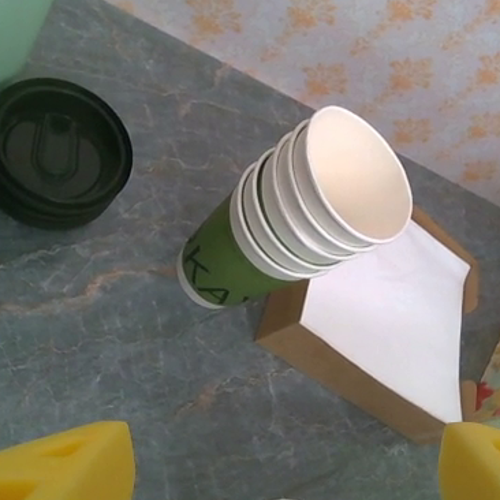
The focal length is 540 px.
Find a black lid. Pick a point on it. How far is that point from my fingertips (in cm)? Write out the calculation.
Where the fingertips would meet: at (285, 447), depth ≈ 9.4 cm
Black lid: at (56, 157), depth ≈ 34.6 cm
Forward = object depth - fingertip depth = 34.6 - 9.4 = 25.2 cm
Right of the fingertips ≈ -14.5 cm
Down from the fingertips ≈ -9.3 cm
Distance = sqrt(forward^2 + right^2 + down^2) = sqrt(25.2^2 + (-14.5)^2 + (-9.3)^2) = 30.5 cm
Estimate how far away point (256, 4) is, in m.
0.507
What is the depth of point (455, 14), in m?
0.522
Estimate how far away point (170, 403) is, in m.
0.375
